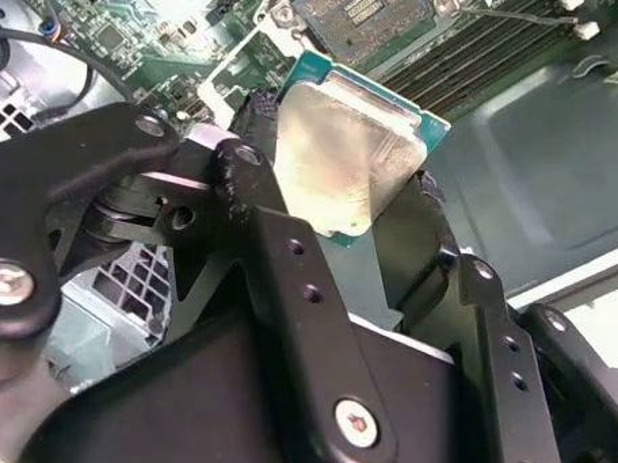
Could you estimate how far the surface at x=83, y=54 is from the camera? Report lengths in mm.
290mm
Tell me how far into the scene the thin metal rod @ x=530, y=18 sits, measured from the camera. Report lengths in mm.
279mm
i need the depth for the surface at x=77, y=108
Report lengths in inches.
13in
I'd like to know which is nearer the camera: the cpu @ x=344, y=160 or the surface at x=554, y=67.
The cpu @ x=344, y=160
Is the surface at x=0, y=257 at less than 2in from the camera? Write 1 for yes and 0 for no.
0
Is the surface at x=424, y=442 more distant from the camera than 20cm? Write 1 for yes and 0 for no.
0
